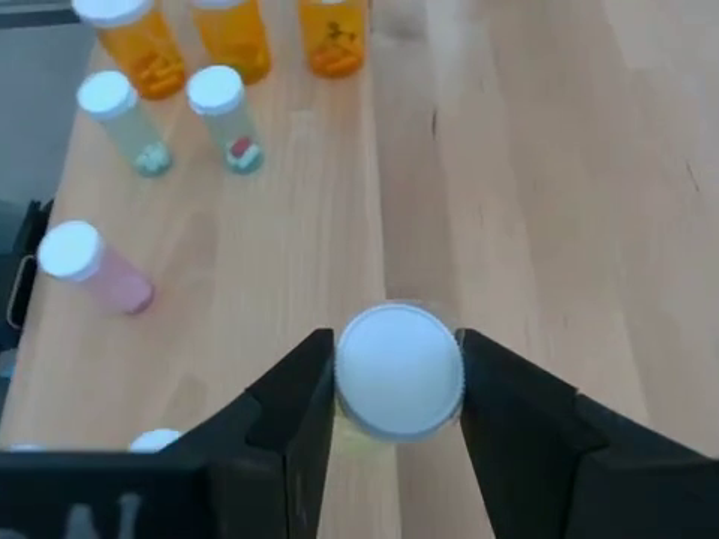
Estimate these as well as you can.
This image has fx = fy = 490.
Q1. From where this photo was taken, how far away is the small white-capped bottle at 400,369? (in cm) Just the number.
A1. 9.3

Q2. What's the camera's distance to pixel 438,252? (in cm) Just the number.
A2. 31.3

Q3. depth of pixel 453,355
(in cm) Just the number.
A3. 9.5

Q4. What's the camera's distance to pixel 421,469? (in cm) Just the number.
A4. 26.4

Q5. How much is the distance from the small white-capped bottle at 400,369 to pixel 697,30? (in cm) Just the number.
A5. 43.0

